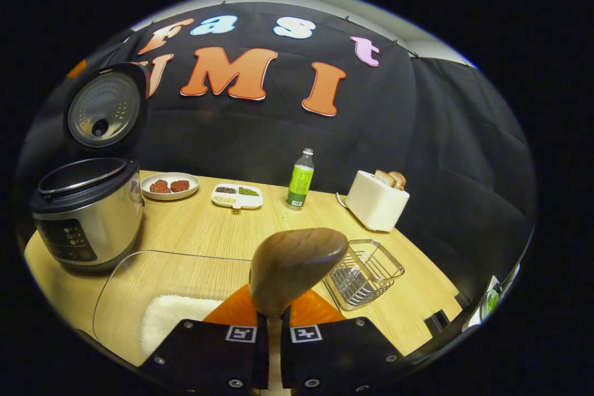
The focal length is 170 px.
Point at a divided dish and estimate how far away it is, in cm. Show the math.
Pixel: (238, 197)
Opposite edges: (212, 193), (262, 200)
Size in the image = sqrt((262 - 212)^2 + (200 - 193)^2) = 50 px
True size: about 16.3 cm
Distance = focal length * true size / size in the image = 170 * 16.3 / 50 = 55.4 cm
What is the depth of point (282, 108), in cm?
62.5
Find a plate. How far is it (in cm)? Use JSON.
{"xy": [170, 186], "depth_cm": 51.3}
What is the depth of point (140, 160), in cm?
65.3
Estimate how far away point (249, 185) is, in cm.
70.2
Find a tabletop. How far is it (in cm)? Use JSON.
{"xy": [205, 231], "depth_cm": 36.5}
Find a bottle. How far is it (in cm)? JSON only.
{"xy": [300, 179], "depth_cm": 51.4}
